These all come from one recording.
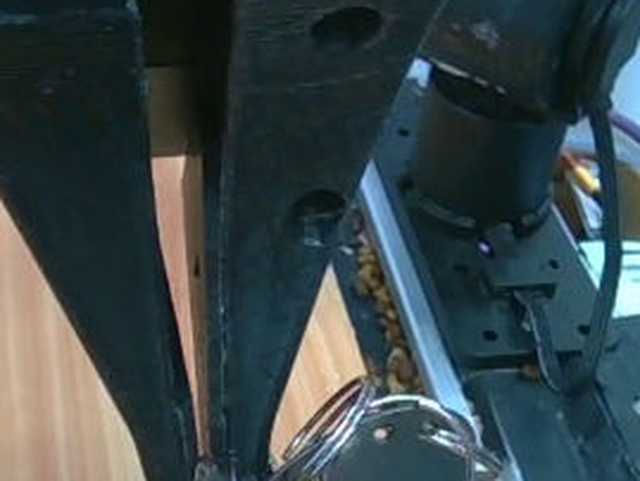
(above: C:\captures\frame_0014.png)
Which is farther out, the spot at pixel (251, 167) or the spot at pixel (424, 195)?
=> the spot at pixel (424, 195)
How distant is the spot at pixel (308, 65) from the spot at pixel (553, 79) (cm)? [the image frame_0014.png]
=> 29.5 cm
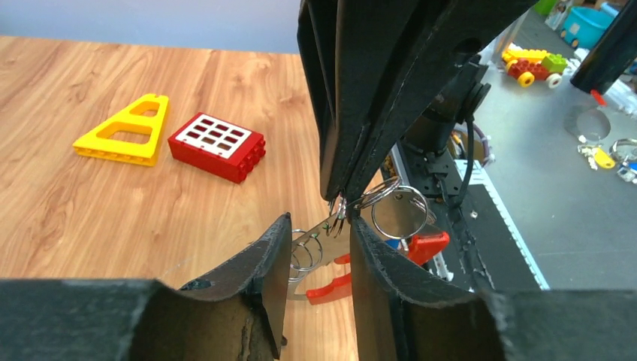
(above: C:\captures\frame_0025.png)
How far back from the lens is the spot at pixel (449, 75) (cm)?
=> 9.9 cm
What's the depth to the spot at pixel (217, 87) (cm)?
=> 52.3 cm
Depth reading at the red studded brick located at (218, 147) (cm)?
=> 38.5 cm
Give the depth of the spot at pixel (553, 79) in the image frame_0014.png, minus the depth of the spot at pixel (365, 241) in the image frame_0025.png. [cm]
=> 28.3 cm
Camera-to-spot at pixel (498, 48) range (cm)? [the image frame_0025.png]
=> 67.5 cm
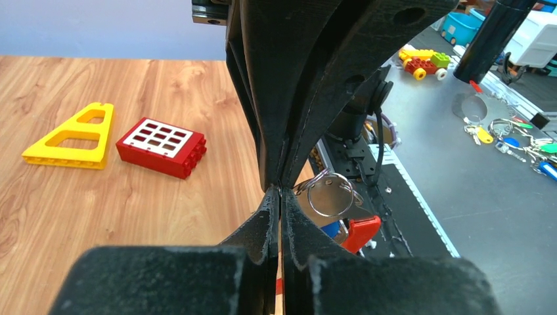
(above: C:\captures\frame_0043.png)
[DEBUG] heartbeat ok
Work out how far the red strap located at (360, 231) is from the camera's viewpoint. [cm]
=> 17.8 cm
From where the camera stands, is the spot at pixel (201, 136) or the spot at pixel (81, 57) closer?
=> the spot at pixel (201, 136)
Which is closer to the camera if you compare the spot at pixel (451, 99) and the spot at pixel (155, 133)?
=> the spot at pixel (155, 133)
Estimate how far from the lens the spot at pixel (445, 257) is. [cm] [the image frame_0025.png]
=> 35.7 cm
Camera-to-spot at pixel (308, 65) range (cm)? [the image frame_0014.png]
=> 11.6 cm
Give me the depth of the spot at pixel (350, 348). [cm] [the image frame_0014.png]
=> 40.8 cm
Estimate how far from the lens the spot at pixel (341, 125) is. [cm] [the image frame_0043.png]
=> 44.8 cm
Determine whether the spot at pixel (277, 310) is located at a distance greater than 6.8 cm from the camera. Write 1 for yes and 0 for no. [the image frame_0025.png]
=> 1
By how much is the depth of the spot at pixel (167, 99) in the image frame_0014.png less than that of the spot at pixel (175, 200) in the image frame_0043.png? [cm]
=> 21.8 cm
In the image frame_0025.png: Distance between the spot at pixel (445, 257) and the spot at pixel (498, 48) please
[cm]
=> 53.5 cm
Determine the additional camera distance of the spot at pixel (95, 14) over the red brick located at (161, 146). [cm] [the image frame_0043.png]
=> 18.3 cm
